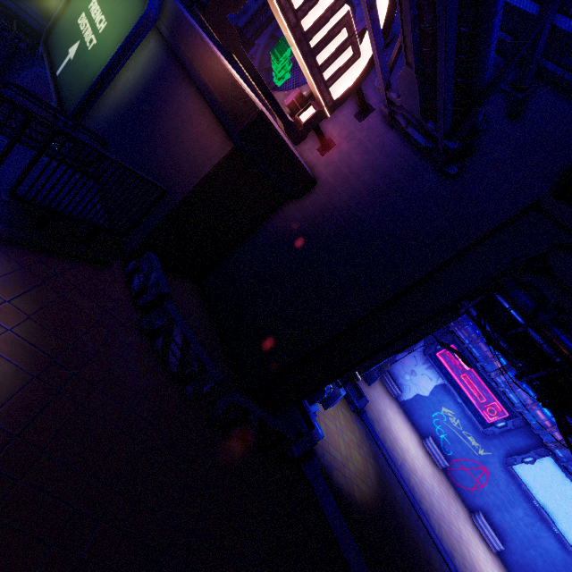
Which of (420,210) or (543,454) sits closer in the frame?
(420,210)

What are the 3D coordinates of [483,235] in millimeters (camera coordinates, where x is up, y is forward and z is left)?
(1231, 6973, -4805)

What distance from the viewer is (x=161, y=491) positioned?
5430 millimetres

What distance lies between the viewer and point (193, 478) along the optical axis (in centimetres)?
609

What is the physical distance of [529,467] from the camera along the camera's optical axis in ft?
67.0

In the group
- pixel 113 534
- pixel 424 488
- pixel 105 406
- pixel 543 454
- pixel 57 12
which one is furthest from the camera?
pixel 543 454

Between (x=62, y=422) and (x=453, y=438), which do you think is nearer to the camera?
(x=62, y=422)

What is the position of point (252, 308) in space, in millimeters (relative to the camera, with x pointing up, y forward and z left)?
(-773, 9695, 1136)

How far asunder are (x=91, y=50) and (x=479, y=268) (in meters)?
15.5

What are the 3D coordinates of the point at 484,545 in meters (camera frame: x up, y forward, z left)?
(-17.86, 19.67, -13.68)

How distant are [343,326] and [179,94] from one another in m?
8.65

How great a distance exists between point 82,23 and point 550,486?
3717cm

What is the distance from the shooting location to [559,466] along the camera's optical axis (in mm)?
19219

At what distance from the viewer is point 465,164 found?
24.5 feet

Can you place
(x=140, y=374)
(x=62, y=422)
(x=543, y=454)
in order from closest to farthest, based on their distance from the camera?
(x=62, y=422)
(x=140, y=374)
(x=543, y=454)

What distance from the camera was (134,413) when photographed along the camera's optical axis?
5941mm

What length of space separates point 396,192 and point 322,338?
184 inches

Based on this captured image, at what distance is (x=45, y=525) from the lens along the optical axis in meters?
3.97

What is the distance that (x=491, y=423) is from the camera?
2194 centimetres

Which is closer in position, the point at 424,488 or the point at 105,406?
the point at 105,406

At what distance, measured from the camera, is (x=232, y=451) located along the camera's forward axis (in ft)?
24.2

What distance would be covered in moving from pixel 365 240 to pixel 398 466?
1419cm

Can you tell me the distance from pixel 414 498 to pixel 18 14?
31167mm
